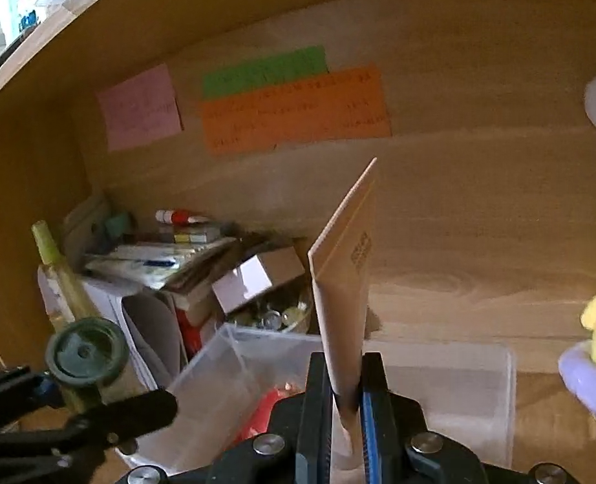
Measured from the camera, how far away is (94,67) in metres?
0.331

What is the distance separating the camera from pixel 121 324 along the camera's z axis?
37.3cm

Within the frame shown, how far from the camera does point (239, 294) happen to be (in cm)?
40.0

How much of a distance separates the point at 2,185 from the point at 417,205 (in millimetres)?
522

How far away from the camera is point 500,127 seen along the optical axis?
0.954ft

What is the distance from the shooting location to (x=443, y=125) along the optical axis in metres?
0.314

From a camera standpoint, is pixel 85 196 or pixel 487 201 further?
pixel 85 196

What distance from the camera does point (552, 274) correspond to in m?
0.317

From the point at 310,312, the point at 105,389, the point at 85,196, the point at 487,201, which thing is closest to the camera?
the point at 105,389

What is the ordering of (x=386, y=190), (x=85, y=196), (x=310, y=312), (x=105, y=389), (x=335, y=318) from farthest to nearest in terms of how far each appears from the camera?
1. (x=85, y=196)
2. (x=310, y=312)
3. (x=386, y=190)
4. (x=105, y=389)
5. (x=335, y=318)

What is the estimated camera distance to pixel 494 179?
0.312m

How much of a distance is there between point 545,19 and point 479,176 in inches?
5.93

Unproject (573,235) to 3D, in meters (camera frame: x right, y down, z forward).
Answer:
(0.242, -0.009, 0.293)

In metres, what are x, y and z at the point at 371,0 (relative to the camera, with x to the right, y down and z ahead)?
(0.057, -0.206, 0.292)

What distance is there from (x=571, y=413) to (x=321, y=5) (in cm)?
41.6

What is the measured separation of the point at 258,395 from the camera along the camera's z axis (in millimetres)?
380

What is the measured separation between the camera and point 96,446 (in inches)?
5.14

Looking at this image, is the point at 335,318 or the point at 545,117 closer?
the point at 335,318

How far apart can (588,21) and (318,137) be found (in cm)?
26.7

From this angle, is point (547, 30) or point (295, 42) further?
point (295, 42)

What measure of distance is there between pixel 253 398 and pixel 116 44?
1.130 ft

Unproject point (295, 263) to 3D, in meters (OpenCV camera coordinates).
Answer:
(-0.003, 0.023, 0.435)

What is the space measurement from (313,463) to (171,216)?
455mm
